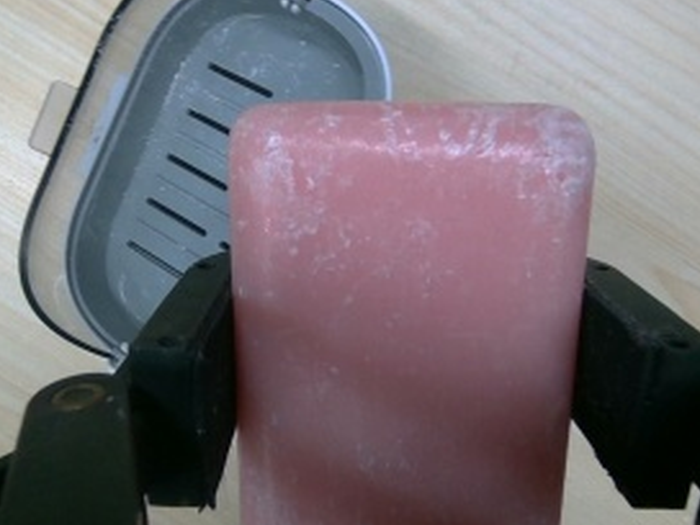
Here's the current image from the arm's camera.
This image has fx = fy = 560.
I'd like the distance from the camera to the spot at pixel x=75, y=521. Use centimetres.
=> roughly 5.1 centimetres
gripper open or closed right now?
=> Closed on a pink bar
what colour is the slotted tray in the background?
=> The slotted tray is grey.
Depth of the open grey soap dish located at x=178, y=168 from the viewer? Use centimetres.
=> roughly 18.4 centimetres
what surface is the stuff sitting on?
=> Light wood-grain surface
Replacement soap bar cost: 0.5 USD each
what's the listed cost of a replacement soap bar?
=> 0.5 USD each
